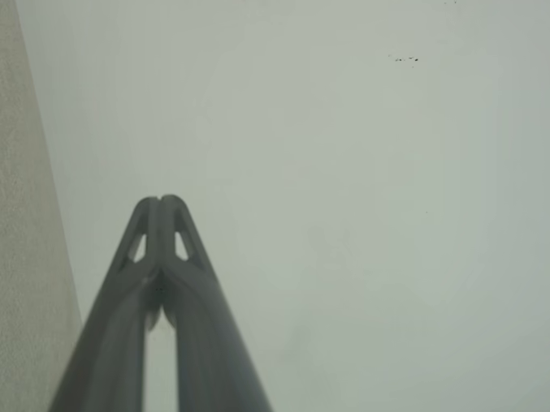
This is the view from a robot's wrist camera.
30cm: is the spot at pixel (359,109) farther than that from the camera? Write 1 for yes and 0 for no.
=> 1
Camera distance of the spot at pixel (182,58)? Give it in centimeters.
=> 57cm
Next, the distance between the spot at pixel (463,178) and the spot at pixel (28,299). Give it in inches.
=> 29in
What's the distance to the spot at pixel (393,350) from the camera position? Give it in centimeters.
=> 102cm
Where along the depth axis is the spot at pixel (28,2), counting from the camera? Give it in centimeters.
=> 46cm
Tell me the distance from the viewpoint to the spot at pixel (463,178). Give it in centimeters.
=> 80cm
